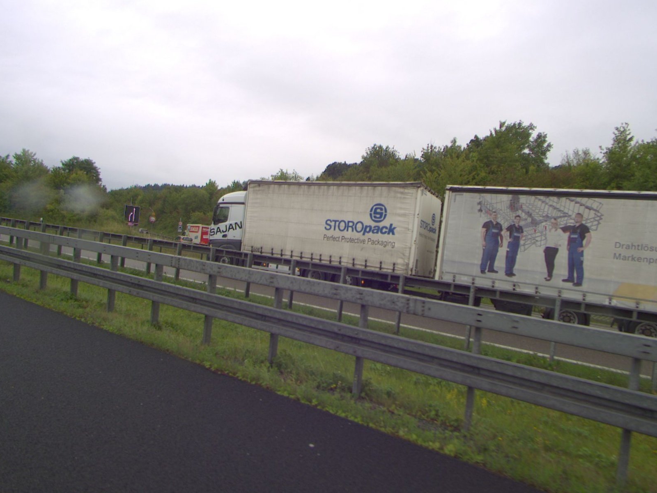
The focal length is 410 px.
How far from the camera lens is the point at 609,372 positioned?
6498mm

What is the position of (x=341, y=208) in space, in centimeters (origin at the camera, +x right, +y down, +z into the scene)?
(49, -136, 1534)

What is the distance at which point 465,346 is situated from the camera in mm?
7530

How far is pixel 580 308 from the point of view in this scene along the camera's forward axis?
21.6 ft

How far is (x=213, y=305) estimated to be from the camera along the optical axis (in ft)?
18.9

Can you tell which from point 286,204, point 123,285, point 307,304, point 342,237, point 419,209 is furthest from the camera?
point 286,204

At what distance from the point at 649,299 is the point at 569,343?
30.1 ft

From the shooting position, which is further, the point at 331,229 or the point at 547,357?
the point at 331,229

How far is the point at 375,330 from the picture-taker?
795cm

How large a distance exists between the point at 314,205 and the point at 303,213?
0.59m

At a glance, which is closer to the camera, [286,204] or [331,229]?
[331,229]

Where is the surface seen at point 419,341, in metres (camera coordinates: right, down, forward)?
(1.72, 1.72, 7.61)

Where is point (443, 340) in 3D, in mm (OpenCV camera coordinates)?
(2198, 1725, 7674)

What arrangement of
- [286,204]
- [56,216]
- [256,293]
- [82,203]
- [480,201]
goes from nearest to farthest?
[256,293] < [480,201] < [286,204] < [56,216] < [82,203]

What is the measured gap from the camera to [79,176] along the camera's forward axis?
50.0 meters

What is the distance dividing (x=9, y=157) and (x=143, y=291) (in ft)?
251

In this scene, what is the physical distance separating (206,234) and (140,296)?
49562mm

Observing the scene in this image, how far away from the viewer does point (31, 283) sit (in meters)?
9.77

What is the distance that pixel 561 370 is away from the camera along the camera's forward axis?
6.55 meters

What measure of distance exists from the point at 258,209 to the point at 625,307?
1379 centimetres

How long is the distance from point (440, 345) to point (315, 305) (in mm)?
4056

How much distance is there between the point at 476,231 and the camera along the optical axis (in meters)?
12.8

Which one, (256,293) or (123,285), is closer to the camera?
(123,285)
